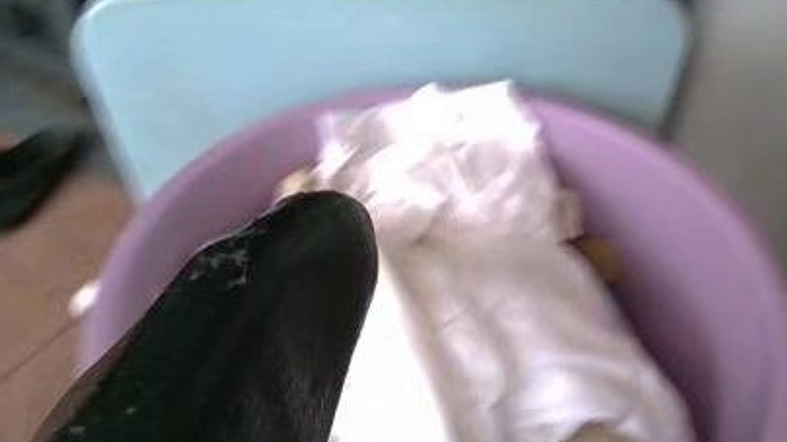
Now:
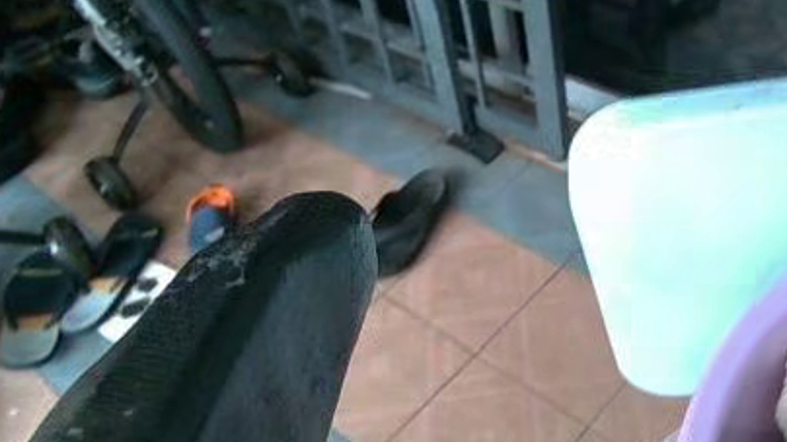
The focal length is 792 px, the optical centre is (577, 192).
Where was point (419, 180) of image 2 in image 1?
[38, 140]
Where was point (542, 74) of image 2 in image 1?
hidden
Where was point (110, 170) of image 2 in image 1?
out of view
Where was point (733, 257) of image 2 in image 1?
[240, 120]
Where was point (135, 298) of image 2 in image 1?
out of view
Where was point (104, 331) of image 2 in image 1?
out of view
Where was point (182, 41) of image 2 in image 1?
out of view
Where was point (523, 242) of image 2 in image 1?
hidden
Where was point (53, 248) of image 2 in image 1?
out of view
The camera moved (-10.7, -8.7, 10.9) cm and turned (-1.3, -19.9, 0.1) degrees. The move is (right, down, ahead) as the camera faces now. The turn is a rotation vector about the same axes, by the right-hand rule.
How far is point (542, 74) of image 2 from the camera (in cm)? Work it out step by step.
In image 1: hidden, so can't triangulate
Depth by eye ≈ 114.2 cm
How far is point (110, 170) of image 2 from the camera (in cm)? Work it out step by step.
In image 1: out of view, so can't triangulate
Depth by eye ≈ 122.7 cm
